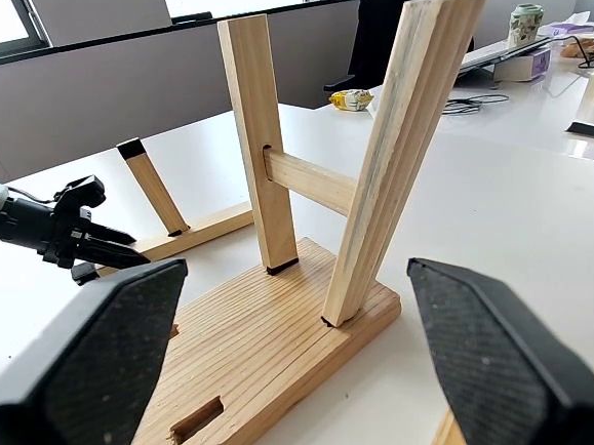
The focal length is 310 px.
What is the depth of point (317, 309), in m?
0.260
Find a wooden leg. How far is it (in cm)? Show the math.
Pixel: (244, 37)
Opposite edges: (242, 19), (278, 270)
Apparent size = sqrt((278 - 242)^2 + (270 - 19)^2) = 254 px
True size ≈ 20.0 cm
Depth = focal length * true size / apparent size = 310 * 20.0 / 254 = 24.4 cm
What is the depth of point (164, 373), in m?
0.233
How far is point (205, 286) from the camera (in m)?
0.336
